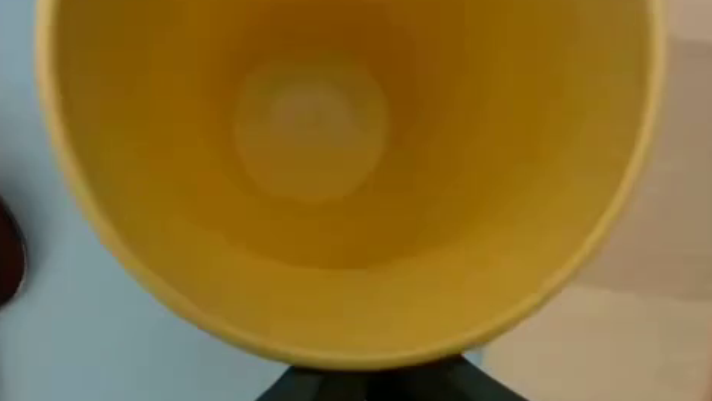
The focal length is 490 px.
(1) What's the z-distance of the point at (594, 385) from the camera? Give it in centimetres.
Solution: 19.6 centimetres
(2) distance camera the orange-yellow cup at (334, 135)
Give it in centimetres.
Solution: 15.9 centimetres
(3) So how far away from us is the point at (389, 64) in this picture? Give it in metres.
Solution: 0.145 metres
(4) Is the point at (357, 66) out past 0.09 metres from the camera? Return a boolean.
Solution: true
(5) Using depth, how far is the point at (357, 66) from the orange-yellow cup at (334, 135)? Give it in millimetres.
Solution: 22 millimetres
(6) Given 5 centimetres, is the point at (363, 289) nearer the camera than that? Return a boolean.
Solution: false
